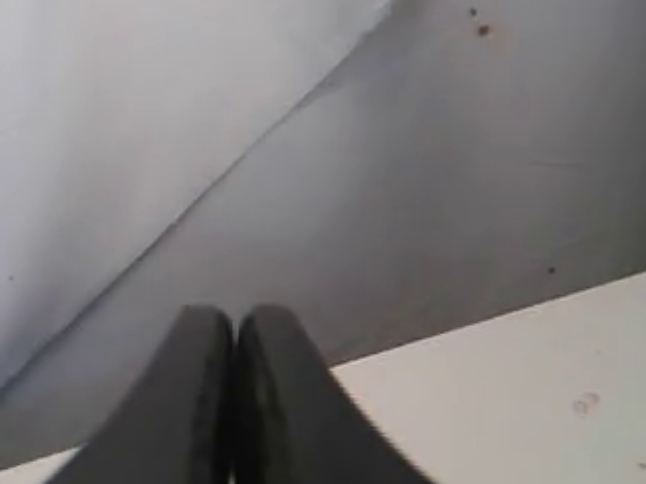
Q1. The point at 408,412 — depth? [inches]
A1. The z-distance from the camera to the point at 408,412 is 25.5 inches.

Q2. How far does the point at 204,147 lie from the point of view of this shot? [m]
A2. The point at 204,147 is at a depth of 0.882 metres.

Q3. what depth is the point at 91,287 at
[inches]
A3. The camera is separated from the point at 91,287 by 36.7 inches.

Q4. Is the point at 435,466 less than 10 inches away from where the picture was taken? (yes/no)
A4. No.

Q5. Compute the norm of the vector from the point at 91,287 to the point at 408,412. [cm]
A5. Between the point at 91,287 and the point at 408,412, the distance is 39.3 centimetres.

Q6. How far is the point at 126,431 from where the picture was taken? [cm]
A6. Measured from the camera, the point at 126,431 is 8.7 centimetres away.

